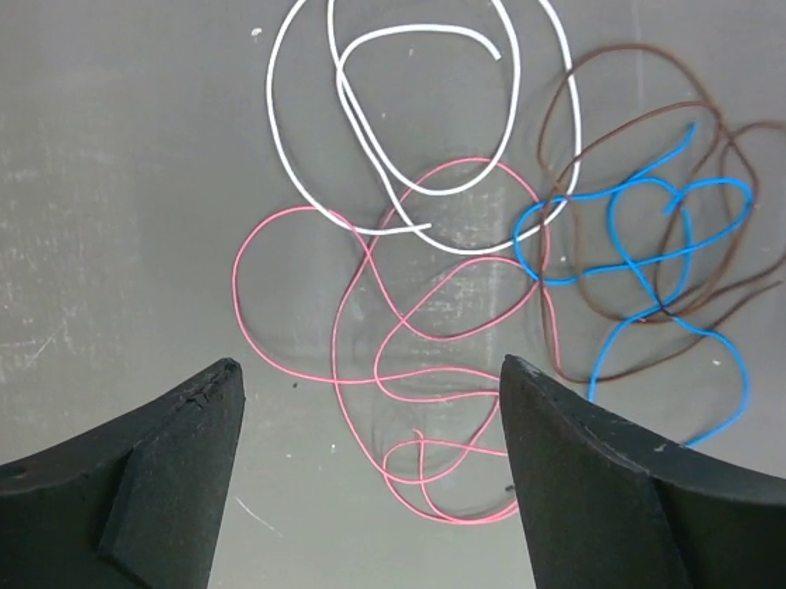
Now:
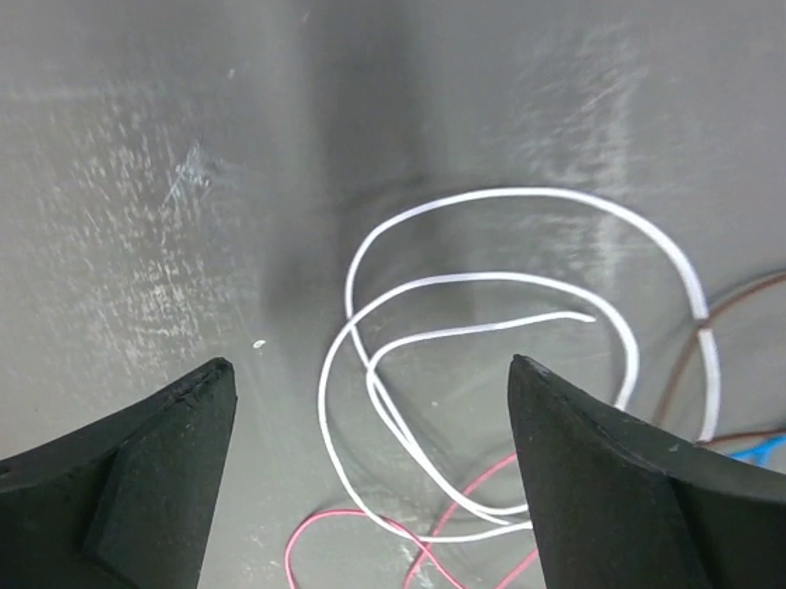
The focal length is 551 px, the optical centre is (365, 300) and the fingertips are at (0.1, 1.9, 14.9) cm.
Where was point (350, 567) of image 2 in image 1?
[292, 286]
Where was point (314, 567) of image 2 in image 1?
[258, 287]
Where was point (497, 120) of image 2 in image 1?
out of view
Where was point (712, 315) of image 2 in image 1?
[574, 66]
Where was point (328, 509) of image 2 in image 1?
[279, 210]
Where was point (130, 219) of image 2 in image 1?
out of view
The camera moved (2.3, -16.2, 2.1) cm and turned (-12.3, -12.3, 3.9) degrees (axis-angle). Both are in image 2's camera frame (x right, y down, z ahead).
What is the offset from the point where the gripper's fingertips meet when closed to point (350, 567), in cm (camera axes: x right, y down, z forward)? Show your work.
Same point in image 1: (292, 286)
Lens distortion: small
With the camera's turn undone = (292, 286) rotated by (12.3, 12.3, -3.9) degrees = (406, 166)
Parallax in y = 166 − 567 = -401 px
Pixels from centre = 166 − 300 = -134 px
Depth = (focal length × move down − pixels from centre × move ahead) ÷ parallax = (551 × (-16.2) − (-134) × 2.1) ÷ (-401) = (-8926.2 − (-281.4)) ÷ (-401) = -8644.8 ÷ (-401) = 21.6 cm
Right of the camera = (x − centre x) × depth ÷ focal length = (350 − 365) × 21.6 ÷ 551 = -0.6 cm
Down from the camera = (y − centre y) × depth ÷ focal length = (567 − 300) × 21.6 ÷ 551 = 10.5 cm
From the fingertips = (right, down, depth) − fingertips = (-0.6, 10.5, 21.6) − (0.1, 1.9, 14.9) = (-0.7, 8.6, 6.7) cm
Between the fingers? no
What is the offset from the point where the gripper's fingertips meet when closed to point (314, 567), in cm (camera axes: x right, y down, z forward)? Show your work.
Same point in image 1: (258, 287)
Lens distortion: small
With the camera's turn undone = (258, 287) rotated by (12.3, 12.3, -3.9) degrees = (372, 171)
Parallax in y = 171 − 567 = -396 px
Pixels from centre = 171 − 300 = -129 px
Depth = (focal length × move down − pixels from centre × move ahead) ÷ parallax = (551 × (-16.2) − (-129) × 2.1) ÷ (-396) = (-8926.2 − (-270.9)) ÷ (-396) = -8655.3 ÷ (-396) = 21.9 cm
Right of the camera = (x − centre x) × depth ÷ focal length = (314 − 365) × 21.9 ÷ 551 = -2.0 cm
Down from the camera = (y − centre y) × depth ÷ focal length = (567 − 300) × 21.9 ÷ 551 = 10.6 cm
From the fingertips = (right, down, depth) − fingertips = (-2.0, 10.6, 21.9) − (0.1, 1.9, 14.9) = (-2.1, 8.7, 7.0) cm
Between the fingers? no
